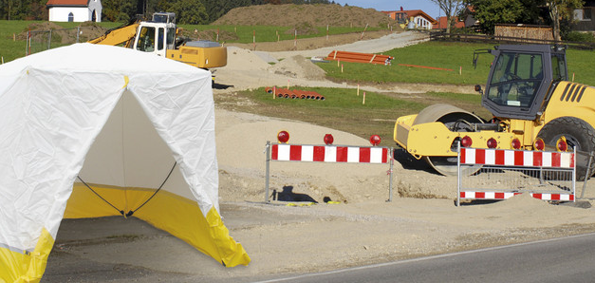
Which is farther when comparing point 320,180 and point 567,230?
point 320,180

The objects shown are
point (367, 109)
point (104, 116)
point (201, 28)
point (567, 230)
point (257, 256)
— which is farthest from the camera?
point (201, 28)

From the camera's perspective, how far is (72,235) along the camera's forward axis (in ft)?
33.9

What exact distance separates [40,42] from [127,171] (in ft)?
102

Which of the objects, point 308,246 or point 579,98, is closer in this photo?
point 308,246

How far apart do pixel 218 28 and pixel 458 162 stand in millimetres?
60664

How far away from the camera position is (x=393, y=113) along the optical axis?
3034cm

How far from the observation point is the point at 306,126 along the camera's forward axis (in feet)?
67.7

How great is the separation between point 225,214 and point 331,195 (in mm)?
4273

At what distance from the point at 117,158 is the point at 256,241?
252 cm

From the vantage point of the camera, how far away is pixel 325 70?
42.4 m

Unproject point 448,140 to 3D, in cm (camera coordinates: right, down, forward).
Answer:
(334, -3, 1604)

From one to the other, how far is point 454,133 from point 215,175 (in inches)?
331

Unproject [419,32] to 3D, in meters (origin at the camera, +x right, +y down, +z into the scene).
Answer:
(12.04, -10.69, 71.35)

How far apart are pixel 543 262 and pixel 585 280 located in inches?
34.8

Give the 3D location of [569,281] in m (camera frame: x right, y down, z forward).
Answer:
(3.14, 1.61, 8.36)

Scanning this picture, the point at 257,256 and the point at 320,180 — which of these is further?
the point at 320,180

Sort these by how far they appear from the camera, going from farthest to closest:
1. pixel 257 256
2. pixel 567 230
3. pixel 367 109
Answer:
pixel 367 109, pixel 567 230, pixel 257 256

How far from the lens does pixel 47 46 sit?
37562 mm

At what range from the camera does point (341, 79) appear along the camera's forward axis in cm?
4074

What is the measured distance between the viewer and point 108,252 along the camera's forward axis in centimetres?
960

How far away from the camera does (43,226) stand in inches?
297

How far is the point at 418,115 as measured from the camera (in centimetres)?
1732
